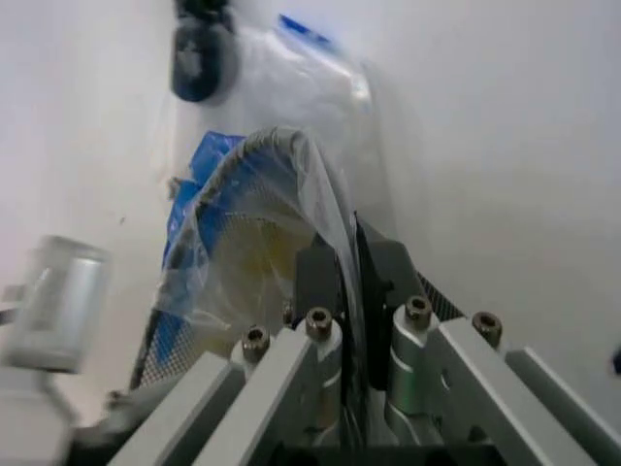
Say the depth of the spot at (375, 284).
100 mm
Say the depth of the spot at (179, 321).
238 mm
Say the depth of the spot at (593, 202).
327 mm
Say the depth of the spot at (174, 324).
239 mm
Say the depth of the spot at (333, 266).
107 mm
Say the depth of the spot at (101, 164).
449 mm
